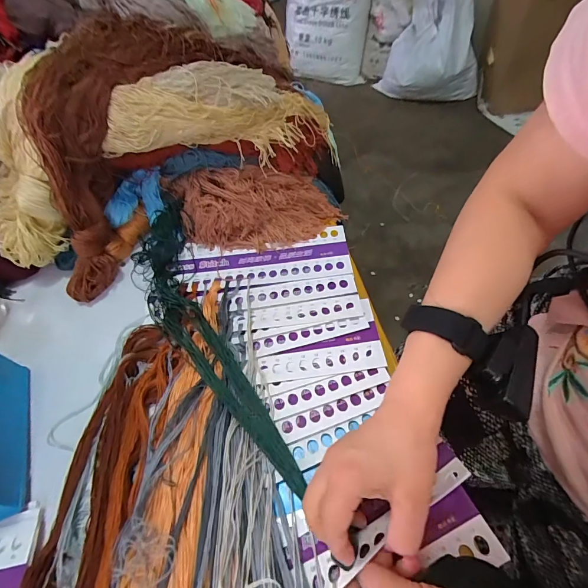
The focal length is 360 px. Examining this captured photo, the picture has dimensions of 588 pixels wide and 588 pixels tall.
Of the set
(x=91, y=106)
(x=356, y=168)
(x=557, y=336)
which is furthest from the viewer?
(x=356, y=168)

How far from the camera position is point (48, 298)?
433mm

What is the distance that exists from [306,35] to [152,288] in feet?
4.616

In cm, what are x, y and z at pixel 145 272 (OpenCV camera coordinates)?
(-18.2, -2.6, 43.6)

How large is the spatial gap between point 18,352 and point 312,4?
1.488 m

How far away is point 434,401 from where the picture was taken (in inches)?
9.96

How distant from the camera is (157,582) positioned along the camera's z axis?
25.1cm

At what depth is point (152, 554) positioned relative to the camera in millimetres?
260

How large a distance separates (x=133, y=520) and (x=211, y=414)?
94 millimetres

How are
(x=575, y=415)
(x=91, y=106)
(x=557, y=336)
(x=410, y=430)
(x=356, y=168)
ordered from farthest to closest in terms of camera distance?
(x=356, y=168)
(x=91, y=106)
(x=557, y=336)
(x=575, y=415)
(x=410, y=430)

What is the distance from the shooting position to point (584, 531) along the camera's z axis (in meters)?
0.319

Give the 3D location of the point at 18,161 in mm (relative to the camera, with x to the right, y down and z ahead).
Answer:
(-299, -144, 386)

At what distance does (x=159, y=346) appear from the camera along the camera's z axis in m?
0.367

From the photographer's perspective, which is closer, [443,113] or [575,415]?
[575,415]

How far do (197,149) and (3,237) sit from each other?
246 mm

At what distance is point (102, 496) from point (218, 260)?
266 mm

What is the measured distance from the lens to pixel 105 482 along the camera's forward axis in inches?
11.89

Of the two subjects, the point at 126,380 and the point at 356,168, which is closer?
the point at 126,380

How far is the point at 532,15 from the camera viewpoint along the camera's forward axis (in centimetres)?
126.1

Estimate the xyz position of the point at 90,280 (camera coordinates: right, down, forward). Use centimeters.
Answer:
(-23.7, -1.5, 41.4)

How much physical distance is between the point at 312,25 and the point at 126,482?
62.82 inches

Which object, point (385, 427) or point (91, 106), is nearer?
point (385, 427)

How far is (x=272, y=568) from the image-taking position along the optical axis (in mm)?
254
